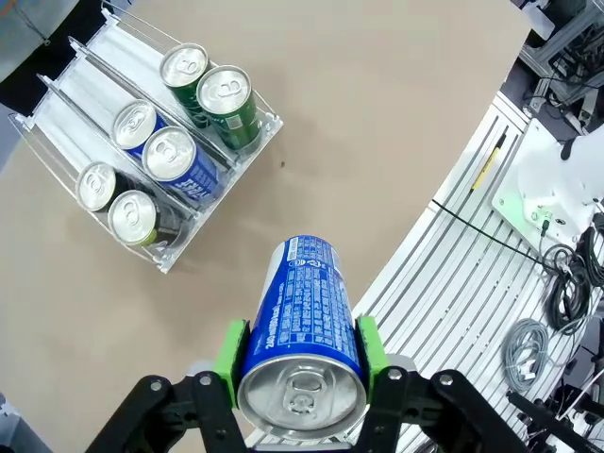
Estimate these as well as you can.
Input: Give the depth of the dispenser seen at (x=57, y=93) relative to the camera. Answer in cm. Return JSON.
Output: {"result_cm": 42}
Input: What distance is pixel (x=279, y=11) from the camera at, in cm? Return JSON.
Output: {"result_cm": 45}
Input: Report the depth value at pixel (x=221, y=86). Answer in cm. Return JSON.
Output: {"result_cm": 29}
Input: Not the pixel distance, the real one: how far is pixel (x=279, y=11) from the dispenser seen at (x=57, y=93), in cm? Return JSON.
Output: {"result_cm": 39}
Input: Checking: how far is pixel (x=549, y=271) from my camera right now, in cm? Return JSON.
Output: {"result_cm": 55}
